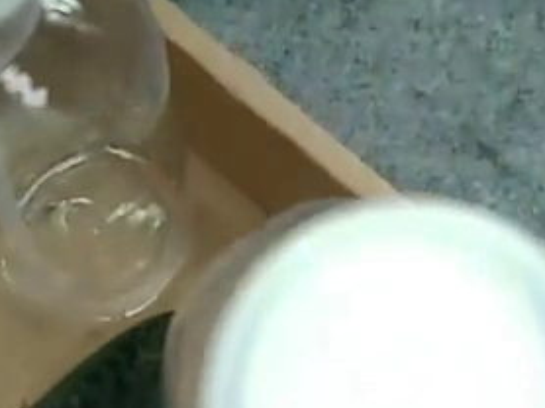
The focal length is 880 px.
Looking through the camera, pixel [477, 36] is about 0.197 m away.
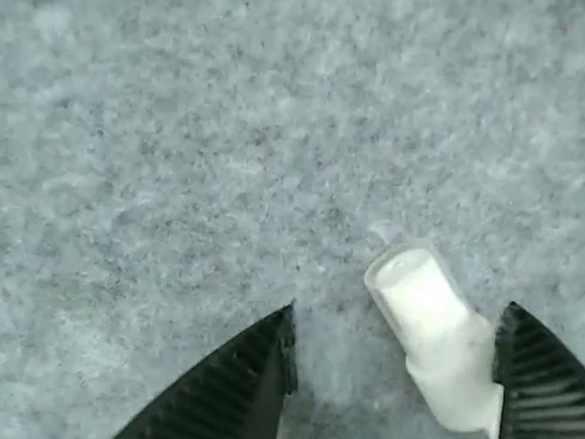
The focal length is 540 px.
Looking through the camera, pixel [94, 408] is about 0.147 m away.
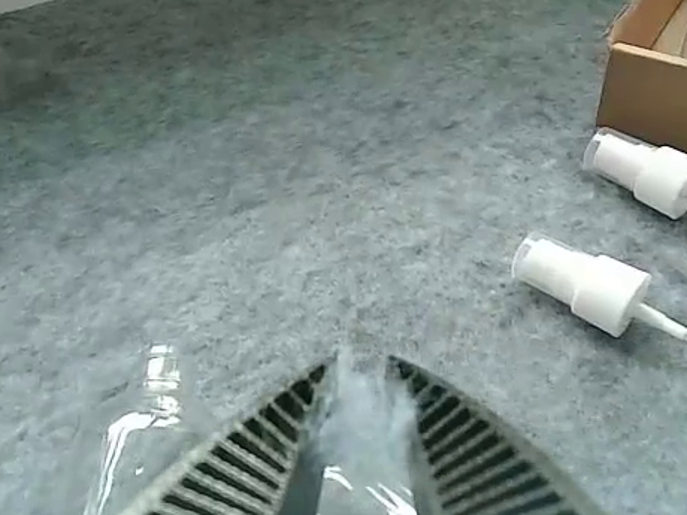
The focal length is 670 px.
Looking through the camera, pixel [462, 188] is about 0.286 m away.
